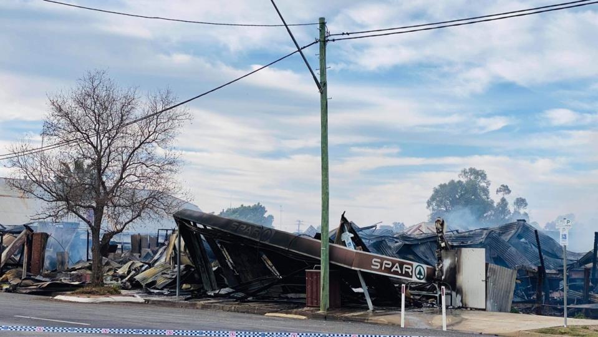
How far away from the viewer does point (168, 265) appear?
31453mm

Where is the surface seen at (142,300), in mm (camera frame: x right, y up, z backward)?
(-5875, -4951, -25750)

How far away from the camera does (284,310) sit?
21.2 meters

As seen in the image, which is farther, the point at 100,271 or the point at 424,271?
the point at 100,271

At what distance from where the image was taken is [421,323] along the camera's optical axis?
17734 mm

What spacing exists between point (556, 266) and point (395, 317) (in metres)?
21.9

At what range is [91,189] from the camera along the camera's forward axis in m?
29.6

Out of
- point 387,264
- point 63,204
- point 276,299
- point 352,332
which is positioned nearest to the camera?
point 352,332

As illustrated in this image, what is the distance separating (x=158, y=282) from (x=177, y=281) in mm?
4175

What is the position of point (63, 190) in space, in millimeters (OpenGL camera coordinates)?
(-10029, -944, -29266)

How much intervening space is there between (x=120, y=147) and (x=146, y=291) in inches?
249

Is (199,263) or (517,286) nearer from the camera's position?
(199,263)

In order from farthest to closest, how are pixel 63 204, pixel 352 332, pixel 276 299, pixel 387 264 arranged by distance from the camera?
1. pixel 63 204
2. pixel 276 299
3. pixel 387 264
4. pixel 352 332

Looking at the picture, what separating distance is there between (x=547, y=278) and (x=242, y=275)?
1532 centimetres

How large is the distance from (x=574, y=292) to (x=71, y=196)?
73.4 feet

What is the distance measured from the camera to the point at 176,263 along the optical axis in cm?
3219

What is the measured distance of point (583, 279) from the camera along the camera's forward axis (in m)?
33.4

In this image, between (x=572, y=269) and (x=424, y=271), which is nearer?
(x=424, y=271)

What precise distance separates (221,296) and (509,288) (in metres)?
10.3

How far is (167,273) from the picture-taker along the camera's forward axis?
3055 centimetres

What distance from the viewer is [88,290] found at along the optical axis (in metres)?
29.1

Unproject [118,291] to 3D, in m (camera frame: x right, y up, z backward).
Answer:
(-7.74, -5.24, -29.34)

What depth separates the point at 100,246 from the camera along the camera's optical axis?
3031 centimetres
